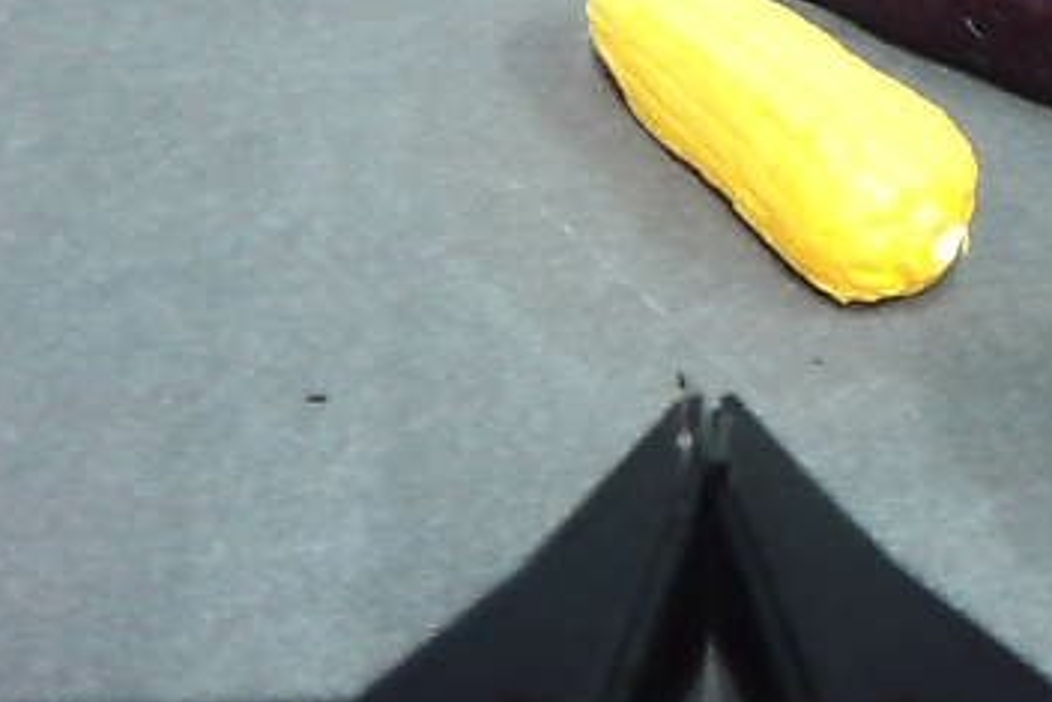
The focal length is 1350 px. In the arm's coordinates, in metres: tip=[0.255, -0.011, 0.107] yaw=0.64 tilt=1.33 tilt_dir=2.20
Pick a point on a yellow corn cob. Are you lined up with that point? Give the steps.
Yellow corn cob: pixel (784, 120)
Going straight down, the gripper lands: below the image
Error right in the image ~ 0.018 m
Error up in the image ~ 0.147 m
Image right, in the arm's axes = (cos(yaw), sin(yaw)) = (cos(0.64), sin(0.64)) = (0.802, 0.597)
Image up, in the arm's axes = (-sin(yaw), cos(yaw)) = (-0.597, 0.802)
Move = error right * image right + error up * image up = 0.018 * (0.802, 0.597) + 0.147 * (-0.597, 0.802) = (-0.073, 0.129) m
New position = tip + move = (0.255, -0.011) + (-0.073, 0.129) = (0.182, 0.118) m
Length of the move = sqrt((-0.073)**2 + 0.129**2) = 0.148 m
Lined up (within 0.02 m)? 0.148 >= 0.02, so no
